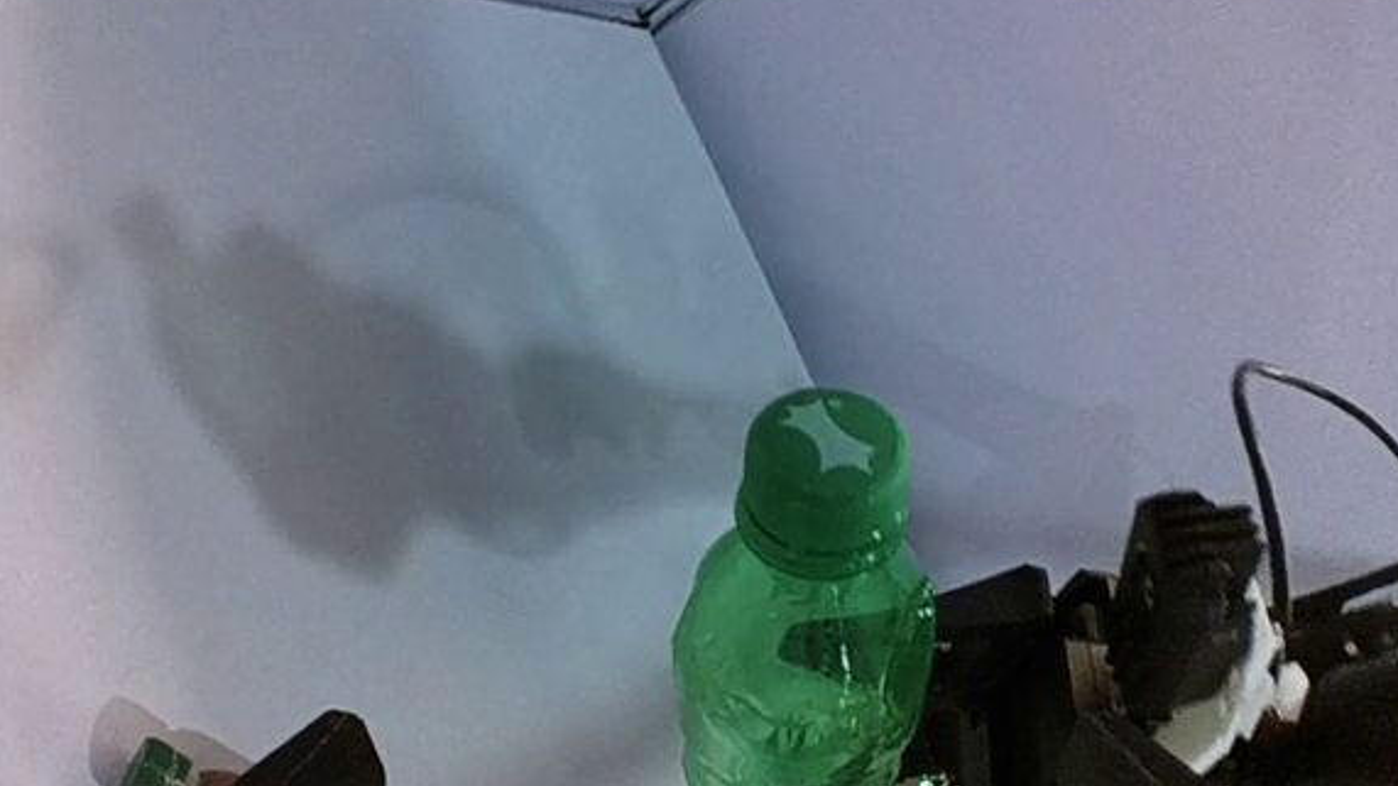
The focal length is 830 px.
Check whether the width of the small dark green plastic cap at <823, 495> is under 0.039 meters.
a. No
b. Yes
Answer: b. Yes
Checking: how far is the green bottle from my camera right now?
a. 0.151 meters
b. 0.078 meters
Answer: a. 0.151 meters
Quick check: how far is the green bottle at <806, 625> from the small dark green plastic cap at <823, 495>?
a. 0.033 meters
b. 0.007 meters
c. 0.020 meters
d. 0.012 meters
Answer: a. 0.033 meters
